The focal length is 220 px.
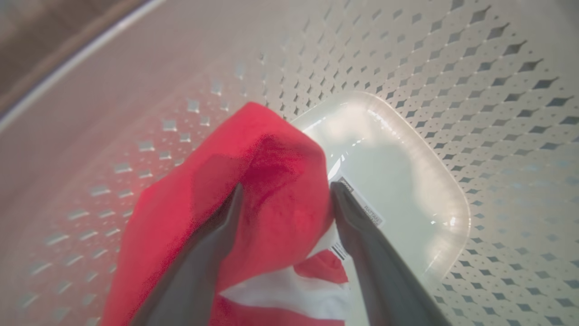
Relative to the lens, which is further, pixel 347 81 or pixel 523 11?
pixel 347 81

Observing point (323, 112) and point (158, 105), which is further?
point (323, 112)

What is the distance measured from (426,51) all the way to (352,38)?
0.05 meters

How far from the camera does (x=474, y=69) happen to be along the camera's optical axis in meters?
0.12

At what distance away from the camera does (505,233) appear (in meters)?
0.14

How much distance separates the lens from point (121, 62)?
79 millimetres

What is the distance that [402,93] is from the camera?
16.6 cm

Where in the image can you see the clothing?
(272, 167)

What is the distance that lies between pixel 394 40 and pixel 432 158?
10.1cm

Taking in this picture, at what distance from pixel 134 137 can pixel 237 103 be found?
64 mm

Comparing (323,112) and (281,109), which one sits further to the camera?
(323,112)

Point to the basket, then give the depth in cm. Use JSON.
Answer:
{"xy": [453, 68], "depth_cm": 13.0}

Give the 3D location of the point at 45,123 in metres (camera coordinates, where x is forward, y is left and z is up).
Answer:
(0.073, 0.087, 0.018)

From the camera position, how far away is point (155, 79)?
9.5 cm

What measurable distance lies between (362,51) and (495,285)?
0.581ft

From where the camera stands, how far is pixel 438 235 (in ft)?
0.61

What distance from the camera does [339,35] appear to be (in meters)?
0.14

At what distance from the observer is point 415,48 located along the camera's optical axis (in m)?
0.13

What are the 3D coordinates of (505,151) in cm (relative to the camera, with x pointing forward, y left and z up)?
(13.5, -13.8, 1.4)
